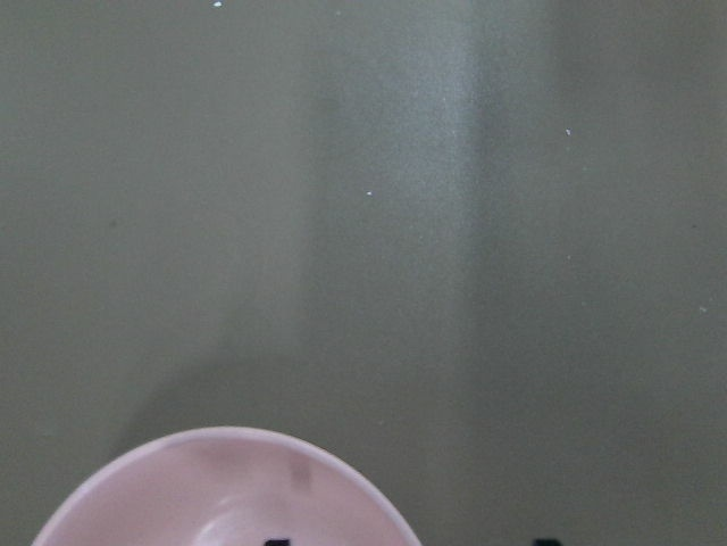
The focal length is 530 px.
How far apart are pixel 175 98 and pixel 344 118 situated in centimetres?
8.3

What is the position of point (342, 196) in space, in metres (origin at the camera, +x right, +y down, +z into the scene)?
(-0.010, -0.033, 0.233)

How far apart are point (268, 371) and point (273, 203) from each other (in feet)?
0.24

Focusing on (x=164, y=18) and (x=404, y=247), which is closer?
(x=404, y=247)

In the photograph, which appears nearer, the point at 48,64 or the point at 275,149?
the point at 275,149

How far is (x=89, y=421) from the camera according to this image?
0.722 feet

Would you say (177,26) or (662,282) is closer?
(662,282)

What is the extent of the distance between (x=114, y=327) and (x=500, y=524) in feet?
0.58

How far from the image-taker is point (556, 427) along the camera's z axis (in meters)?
0.20

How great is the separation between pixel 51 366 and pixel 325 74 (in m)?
0.18

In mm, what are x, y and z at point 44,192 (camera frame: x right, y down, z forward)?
(-150, -37, 246)

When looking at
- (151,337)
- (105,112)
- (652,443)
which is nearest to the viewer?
(652,443)

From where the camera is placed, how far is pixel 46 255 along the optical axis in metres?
0.24

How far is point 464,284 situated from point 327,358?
0.07 m

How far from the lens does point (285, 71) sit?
0.821 ft

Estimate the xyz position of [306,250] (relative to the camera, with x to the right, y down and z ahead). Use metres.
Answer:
(-0.026, -0.009, 0.229)

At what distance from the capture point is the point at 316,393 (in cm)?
21.5

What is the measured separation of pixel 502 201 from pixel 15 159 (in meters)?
0.23

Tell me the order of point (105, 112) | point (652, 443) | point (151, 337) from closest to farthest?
point (652, 443) → point (151, 337) → point (105, 112)

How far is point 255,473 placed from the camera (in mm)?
192

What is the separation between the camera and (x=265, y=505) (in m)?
0.20

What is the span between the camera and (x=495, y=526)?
0.651 feet

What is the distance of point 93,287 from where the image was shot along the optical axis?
233 mm
